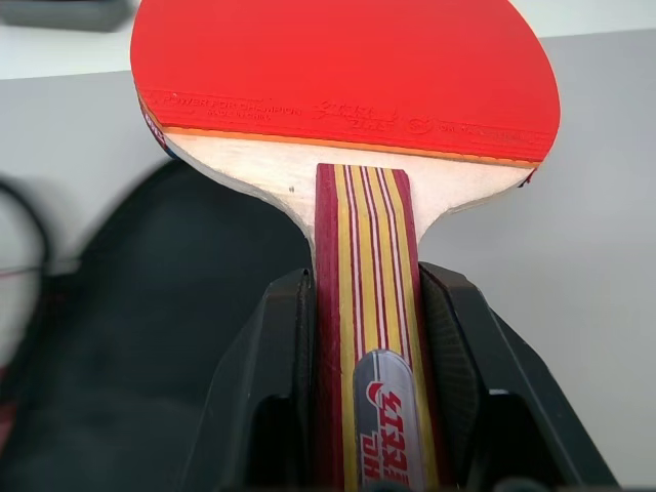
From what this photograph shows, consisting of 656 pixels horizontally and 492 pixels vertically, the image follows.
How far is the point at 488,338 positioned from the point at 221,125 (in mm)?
92

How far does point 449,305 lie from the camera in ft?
0.240

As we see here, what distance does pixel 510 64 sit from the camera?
142 millimetres

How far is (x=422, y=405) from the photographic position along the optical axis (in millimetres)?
74

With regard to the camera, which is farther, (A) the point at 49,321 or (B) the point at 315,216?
(A) the point at 49,321

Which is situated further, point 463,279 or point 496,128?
point 496,128

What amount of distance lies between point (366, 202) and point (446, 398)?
5.2 centimetres

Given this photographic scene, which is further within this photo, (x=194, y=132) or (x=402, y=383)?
(x=194, y=132)

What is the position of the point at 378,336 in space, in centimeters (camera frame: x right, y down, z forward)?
(1.1, 1.8, 8.0)

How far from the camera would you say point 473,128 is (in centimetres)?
13.0

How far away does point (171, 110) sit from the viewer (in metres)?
0.118

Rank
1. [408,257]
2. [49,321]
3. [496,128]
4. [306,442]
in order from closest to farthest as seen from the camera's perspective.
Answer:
[306,442]
[408,257]
[496,128]
[49,321]

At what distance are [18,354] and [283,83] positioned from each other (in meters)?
0.193

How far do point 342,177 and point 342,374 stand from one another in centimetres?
5.6

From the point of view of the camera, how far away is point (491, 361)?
0.062 metres

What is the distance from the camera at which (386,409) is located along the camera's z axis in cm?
7.1

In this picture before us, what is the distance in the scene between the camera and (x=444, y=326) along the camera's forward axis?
73mm

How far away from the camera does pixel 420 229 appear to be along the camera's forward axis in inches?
4.43

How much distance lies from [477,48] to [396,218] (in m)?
0.083

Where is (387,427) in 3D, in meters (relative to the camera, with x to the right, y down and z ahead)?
(0.011, 0.032, 0.070)

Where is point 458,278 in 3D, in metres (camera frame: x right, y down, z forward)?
(0.029, 0.007, 0.085)

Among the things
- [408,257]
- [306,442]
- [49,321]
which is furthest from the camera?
[49,321]

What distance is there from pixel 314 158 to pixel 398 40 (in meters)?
0.059
